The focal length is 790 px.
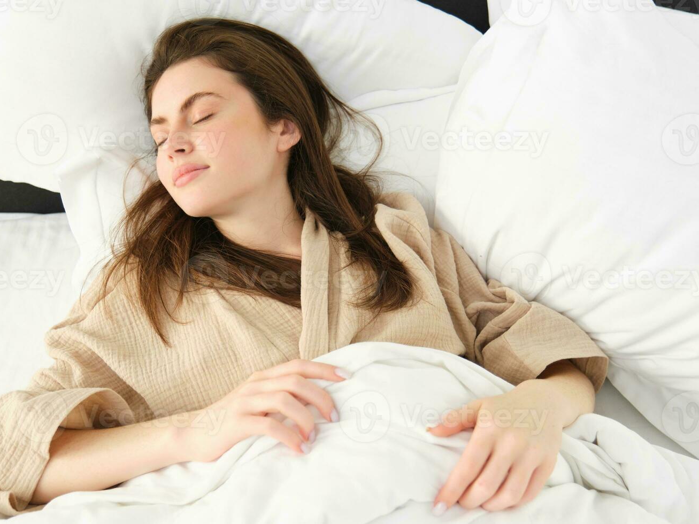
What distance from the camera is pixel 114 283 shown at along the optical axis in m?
1.09

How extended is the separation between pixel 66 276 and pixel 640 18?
1022 millimetres

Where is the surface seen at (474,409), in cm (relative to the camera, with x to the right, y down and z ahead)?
(15, 17, 92)

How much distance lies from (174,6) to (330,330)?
57cm

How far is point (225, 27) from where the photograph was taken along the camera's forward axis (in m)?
1.21

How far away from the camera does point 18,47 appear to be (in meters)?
1.19

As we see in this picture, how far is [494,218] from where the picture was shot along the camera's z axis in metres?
1.14

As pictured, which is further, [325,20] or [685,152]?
[325,20]

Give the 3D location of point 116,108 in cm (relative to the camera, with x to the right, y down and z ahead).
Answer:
(-37, -25, 125)

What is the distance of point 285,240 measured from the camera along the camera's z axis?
3.95 ft

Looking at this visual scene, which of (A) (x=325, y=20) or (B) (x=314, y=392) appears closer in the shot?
(B) (x=314, y=392)

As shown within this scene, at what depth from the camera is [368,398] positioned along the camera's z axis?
88 centimetres

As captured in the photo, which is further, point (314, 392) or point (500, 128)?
point (500, 128)

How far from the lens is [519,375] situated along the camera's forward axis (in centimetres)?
109

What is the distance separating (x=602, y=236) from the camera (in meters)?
1.05

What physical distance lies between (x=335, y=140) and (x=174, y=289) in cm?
38

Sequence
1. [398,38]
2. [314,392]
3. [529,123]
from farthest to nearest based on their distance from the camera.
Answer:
[398,38] > [529,123] > [314,392]

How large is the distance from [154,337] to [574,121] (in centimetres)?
63

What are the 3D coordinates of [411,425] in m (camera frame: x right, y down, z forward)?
(0.07, 0.18, 0.88)

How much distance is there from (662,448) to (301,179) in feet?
2.13

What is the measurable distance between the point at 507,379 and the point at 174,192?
53 cm

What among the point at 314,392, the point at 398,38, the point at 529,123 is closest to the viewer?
the point at 314,392

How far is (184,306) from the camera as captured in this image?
1081mm
